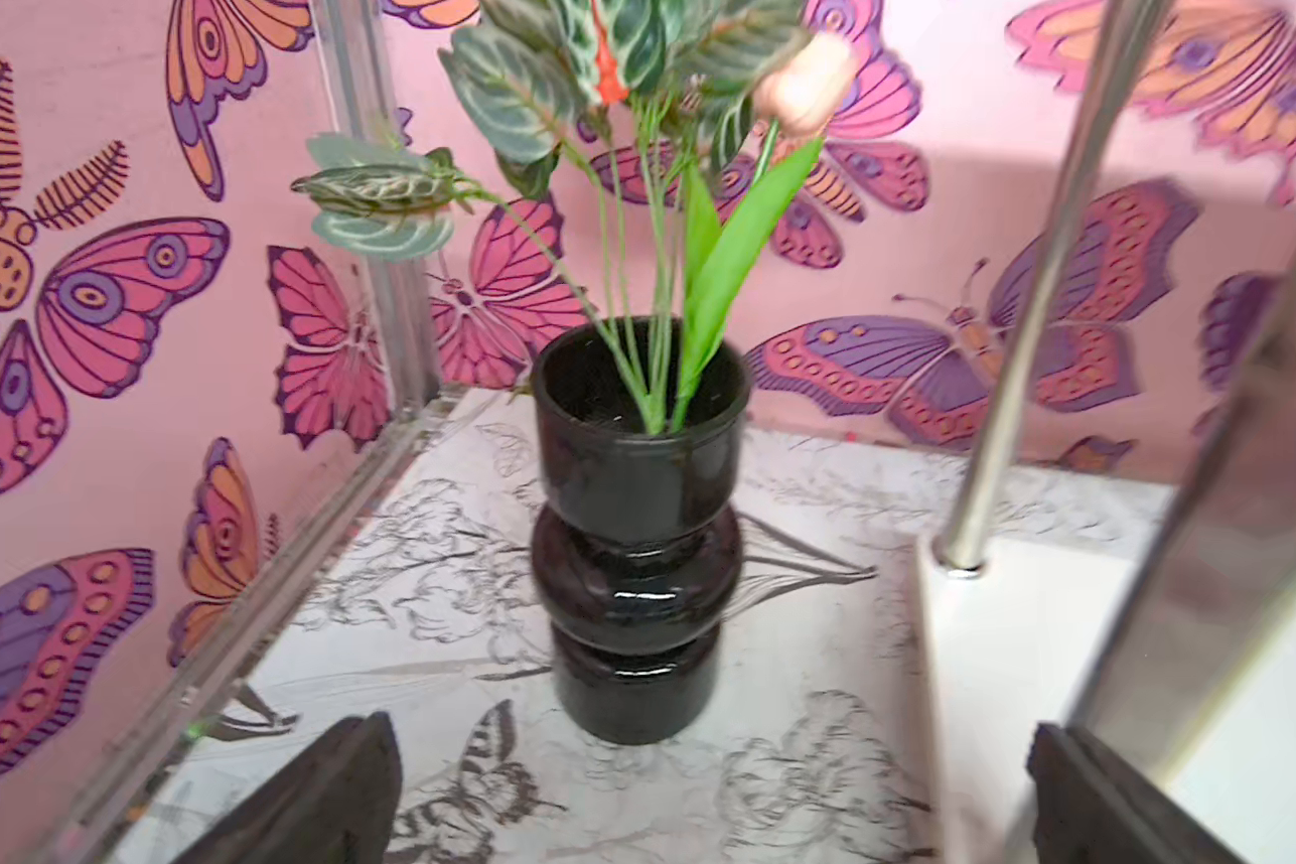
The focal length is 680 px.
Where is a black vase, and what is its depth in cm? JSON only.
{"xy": [635, 537], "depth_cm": 27.3}
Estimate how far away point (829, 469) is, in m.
0.531
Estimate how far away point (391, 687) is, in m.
0.361
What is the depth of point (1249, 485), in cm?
12.6
